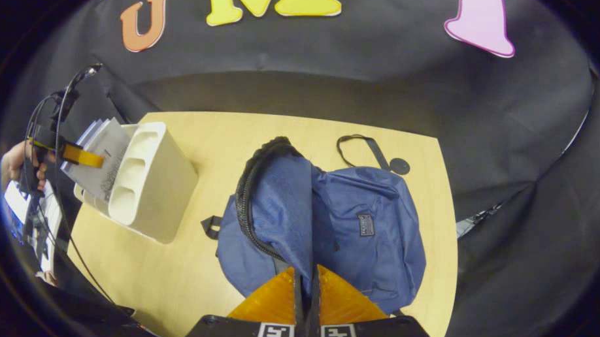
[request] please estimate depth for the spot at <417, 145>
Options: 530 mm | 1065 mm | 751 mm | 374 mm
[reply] 530 mm
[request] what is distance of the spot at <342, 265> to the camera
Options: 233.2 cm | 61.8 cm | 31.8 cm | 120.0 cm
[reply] 31.8 cm
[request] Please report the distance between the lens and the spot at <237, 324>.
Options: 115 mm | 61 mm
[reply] 61 mm
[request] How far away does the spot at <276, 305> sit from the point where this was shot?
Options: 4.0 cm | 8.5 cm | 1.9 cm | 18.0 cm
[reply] 8.5 cm
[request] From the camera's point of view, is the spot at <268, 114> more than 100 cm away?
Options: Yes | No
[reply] No
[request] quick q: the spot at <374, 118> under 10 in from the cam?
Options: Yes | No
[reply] No
